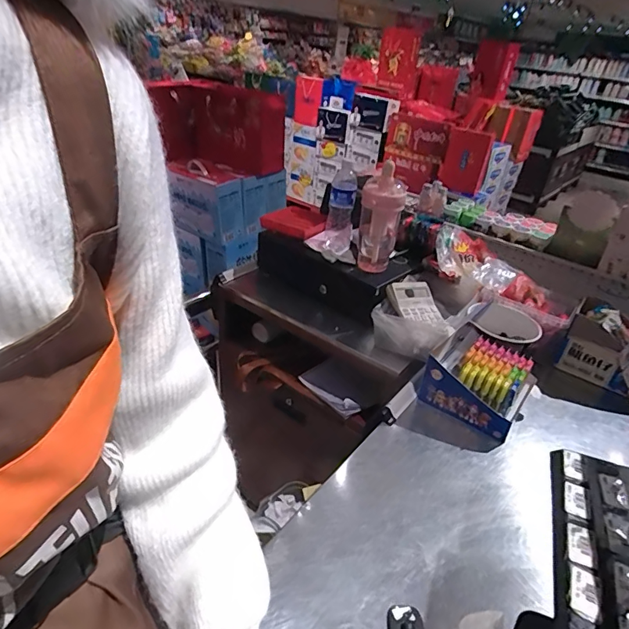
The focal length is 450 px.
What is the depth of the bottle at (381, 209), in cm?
103.2
